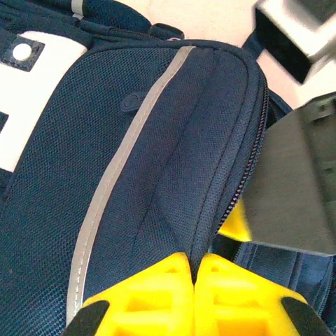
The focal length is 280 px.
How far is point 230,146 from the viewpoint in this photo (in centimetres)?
10.4

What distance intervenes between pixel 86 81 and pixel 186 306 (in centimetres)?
14.4

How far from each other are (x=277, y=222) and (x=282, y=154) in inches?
1.09

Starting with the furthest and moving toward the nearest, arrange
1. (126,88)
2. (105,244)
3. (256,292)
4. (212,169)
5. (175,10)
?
(175,10) > (126,88) > (105,244) > (212,169) > (256,292)

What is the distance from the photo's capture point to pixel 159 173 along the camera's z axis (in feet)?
0.418

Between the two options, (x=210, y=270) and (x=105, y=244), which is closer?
(x=210, y=270)

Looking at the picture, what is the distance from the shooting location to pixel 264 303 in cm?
6.1

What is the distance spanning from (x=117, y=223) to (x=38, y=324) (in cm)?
6.0

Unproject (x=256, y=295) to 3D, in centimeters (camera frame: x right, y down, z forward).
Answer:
(2.2, 3.2, 6.7)

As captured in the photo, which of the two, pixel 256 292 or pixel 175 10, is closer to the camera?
pixel 256 292

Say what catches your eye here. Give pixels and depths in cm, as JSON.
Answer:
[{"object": "zipper", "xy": [247, 168], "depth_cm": 10.3}]

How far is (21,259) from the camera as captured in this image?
14.7cm

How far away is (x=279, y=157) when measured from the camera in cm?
10.8

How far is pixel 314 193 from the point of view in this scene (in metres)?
0.101

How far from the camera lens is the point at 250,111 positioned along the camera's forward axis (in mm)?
107

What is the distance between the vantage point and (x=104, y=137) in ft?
0.511

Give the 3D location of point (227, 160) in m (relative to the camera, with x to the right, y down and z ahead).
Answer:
(0.022, -0.003, 0.102)

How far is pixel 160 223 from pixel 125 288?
0.047 metres
